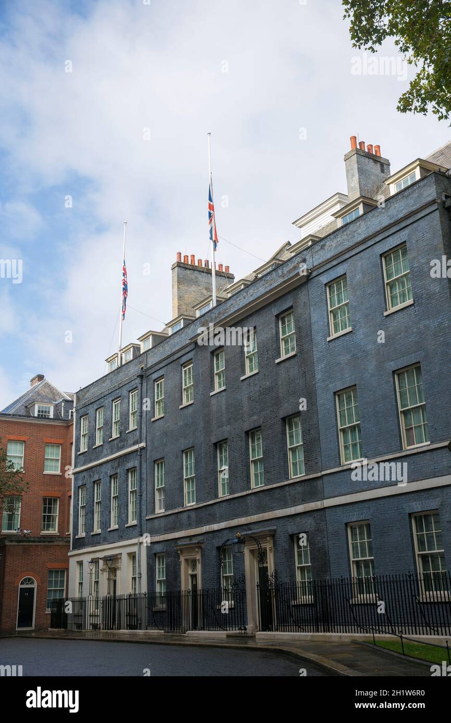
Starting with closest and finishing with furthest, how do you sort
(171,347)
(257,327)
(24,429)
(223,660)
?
(223,660)
(257,327)
(171,347)
(24,429)

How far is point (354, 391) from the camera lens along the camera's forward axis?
2138cm

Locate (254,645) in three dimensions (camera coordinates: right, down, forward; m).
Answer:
(0.76, 7.34, 18.44)

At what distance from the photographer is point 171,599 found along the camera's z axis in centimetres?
2791

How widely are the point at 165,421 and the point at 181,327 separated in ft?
14.6

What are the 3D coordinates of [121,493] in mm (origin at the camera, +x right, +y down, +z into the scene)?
(-5056, 6450, 34750)

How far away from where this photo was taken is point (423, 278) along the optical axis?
19.4m

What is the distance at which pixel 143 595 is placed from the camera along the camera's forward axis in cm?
3055

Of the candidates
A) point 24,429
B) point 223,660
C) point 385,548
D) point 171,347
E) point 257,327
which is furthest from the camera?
point 24,429

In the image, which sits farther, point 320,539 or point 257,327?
point 257,327

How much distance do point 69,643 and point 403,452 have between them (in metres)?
14.5

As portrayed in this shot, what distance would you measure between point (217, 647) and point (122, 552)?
14.4 meters

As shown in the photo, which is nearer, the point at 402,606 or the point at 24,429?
the point at 402,606

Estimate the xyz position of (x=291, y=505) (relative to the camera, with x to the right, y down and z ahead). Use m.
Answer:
(2.10, 4.61, 22.80)

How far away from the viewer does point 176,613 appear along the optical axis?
2784cm

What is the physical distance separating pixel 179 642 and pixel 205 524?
5.77 metres

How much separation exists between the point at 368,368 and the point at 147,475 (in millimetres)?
15096

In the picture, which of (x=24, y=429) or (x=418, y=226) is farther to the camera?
(x=24, y=429)

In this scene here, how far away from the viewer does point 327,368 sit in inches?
878

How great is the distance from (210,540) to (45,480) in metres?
19.2

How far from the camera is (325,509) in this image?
21.3 m

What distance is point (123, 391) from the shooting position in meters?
36.0

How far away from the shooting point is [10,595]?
3791 cm
